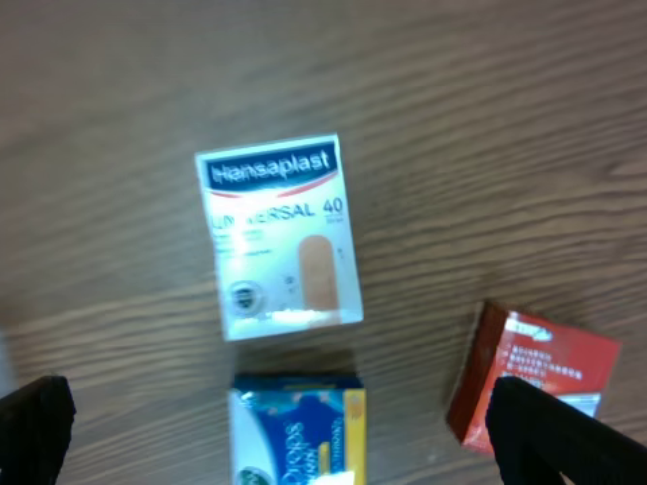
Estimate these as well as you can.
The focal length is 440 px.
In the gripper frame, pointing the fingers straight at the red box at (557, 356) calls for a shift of 16.5 centimetres right and 9.5 centimetres down.
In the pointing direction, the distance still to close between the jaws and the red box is 13.2 centimetres.
